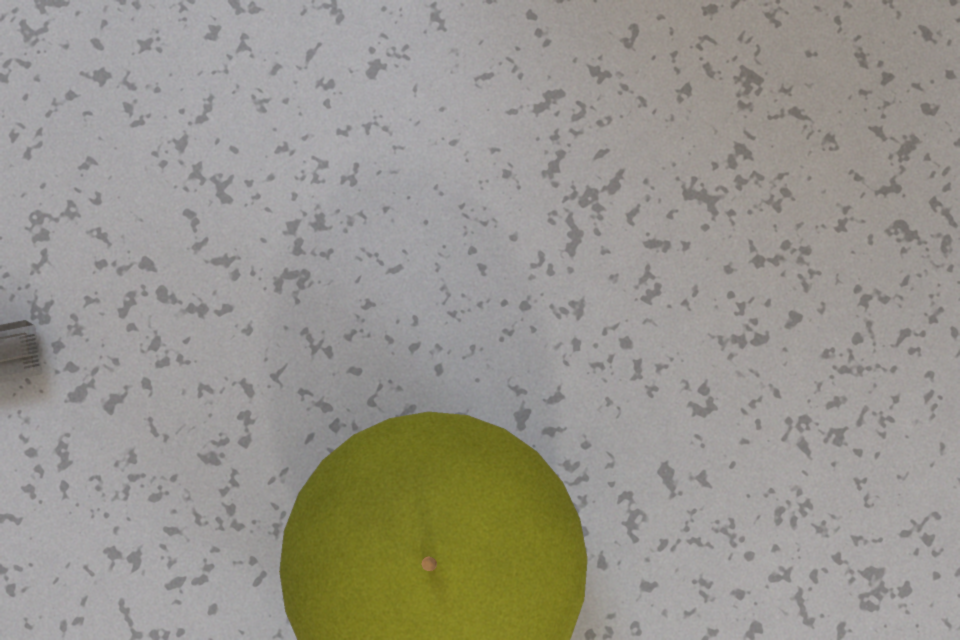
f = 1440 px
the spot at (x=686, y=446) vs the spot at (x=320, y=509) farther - The spot at (x=686, y=446)
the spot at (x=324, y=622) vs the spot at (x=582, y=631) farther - The spot at (x=582, y=631)
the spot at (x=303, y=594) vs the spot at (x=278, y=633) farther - The spot at (x=278, y=633)
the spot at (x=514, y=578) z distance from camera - 26.8 cm
